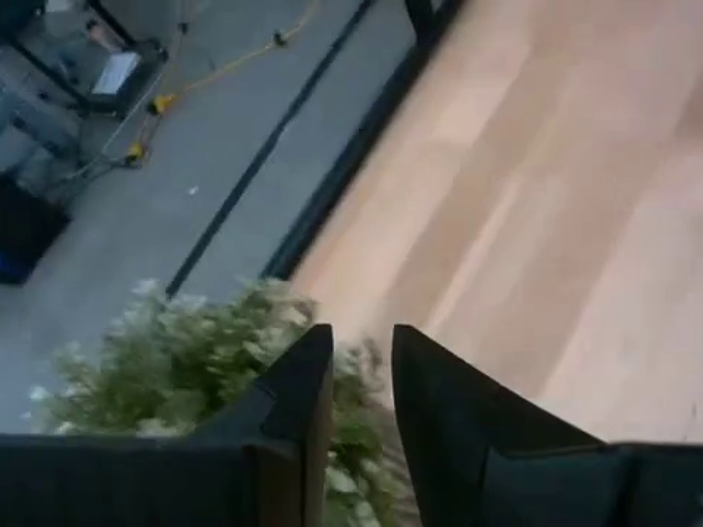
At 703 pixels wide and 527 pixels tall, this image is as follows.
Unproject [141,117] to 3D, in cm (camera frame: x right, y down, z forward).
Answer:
(-132.9, -92.1, 290.3)

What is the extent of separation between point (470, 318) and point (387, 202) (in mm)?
153

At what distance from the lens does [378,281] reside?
43.5cm

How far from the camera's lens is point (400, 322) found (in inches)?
15.91

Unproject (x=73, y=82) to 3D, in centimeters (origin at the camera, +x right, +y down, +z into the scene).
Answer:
(-184.9, -120.6, 301.7)

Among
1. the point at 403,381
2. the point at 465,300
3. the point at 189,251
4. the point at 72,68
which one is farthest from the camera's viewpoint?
the point at 72,68

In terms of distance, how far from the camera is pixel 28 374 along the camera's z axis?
6.807 ft

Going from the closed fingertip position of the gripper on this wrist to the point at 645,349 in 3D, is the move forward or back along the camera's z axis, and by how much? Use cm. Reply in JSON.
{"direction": "forward", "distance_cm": 20.8}

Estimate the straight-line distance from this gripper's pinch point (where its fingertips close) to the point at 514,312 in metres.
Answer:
0.284

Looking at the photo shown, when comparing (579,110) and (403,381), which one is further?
(579,110)

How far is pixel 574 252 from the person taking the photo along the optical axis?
37.0 centimetres

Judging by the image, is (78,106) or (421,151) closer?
(421,151)

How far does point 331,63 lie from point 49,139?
180.9 centimetres

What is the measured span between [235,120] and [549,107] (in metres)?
2.188

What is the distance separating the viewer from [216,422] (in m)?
0.064

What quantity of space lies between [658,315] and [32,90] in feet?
11.205

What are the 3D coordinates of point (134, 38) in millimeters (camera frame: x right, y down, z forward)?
(-1494, -1544, 3145)

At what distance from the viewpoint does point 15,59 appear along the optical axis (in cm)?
262.4

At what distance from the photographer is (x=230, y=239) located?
1999 mm

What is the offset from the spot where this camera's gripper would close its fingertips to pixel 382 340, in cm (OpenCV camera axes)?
(2.4, 4.5, 29.3)

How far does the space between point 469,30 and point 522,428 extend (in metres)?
0.576

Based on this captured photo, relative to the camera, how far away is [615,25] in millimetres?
461

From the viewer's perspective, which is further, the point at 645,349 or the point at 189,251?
the point at 189,251

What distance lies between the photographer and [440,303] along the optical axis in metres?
0.397

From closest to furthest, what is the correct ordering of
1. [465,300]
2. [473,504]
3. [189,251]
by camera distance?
[473,504], [465,300], [189,251]

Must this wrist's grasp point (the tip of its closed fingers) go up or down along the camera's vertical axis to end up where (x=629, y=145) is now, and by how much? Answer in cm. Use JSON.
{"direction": "up", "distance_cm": 11.4}

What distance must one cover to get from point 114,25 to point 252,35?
0.941 metres
